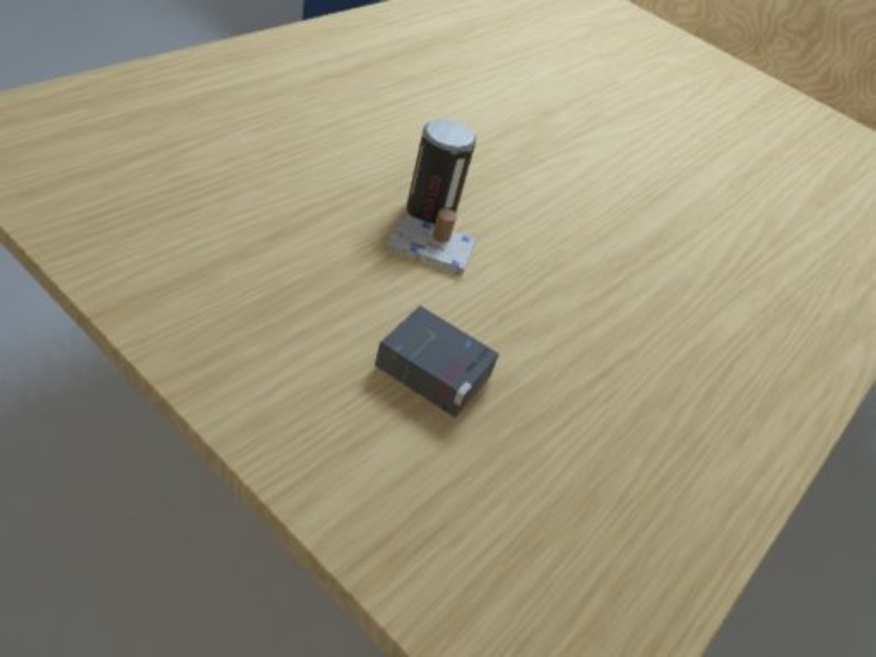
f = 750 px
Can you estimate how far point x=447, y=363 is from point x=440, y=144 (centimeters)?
28
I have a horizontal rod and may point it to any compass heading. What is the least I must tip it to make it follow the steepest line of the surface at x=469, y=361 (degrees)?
0
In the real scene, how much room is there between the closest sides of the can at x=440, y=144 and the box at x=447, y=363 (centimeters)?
18
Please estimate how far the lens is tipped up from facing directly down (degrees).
46
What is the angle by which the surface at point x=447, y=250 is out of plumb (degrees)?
89
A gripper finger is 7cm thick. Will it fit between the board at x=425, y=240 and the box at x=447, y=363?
Yes
